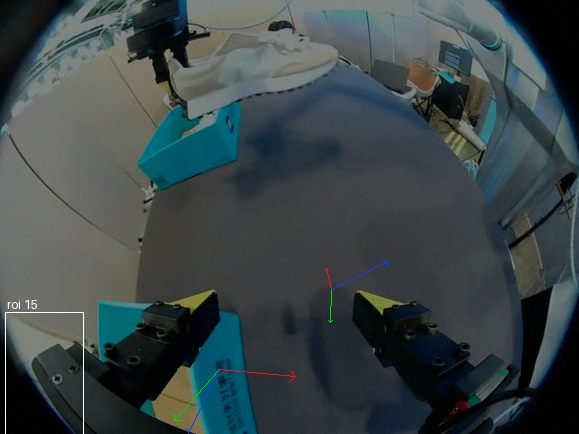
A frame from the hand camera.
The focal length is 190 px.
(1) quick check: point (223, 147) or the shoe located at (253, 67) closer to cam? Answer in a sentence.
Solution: The shoe located at (253, 67) sits closer.
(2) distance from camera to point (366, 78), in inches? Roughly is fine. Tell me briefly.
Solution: About 27 inches from the camera.
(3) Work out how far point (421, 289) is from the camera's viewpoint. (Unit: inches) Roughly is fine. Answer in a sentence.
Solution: I'd estimate 10 inches.
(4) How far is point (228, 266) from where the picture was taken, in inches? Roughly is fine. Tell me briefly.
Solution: About 14 inches from the camera.
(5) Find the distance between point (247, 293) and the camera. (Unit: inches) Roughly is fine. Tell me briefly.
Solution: 13 inches from the camera.
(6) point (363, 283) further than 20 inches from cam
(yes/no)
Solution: no
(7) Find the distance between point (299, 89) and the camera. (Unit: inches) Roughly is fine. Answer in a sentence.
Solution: Point (299, 89) sits about 27 inches away.
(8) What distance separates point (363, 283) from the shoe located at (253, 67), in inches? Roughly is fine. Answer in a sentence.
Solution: It comes to 15 inches.
